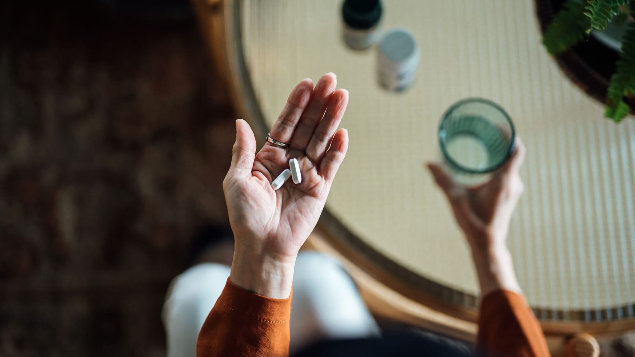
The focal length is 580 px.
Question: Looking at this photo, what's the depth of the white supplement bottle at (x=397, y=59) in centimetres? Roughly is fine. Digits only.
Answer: 66

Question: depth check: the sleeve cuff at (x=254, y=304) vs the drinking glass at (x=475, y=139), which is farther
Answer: drinking glass

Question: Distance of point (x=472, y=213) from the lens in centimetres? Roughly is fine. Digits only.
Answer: 66

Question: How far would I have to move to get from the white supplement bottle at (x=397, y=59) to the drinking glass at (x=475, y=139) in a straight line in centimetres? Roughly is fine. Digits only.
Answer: 13

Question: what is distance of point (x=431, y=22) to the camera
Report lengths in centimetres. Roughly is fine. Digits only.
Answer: 73

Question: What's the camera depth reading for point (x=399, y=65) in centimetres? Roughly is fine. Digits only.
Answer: 66

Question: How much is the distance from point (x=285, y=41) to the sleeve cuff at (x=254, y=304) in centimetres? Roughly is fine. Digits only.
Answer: 35

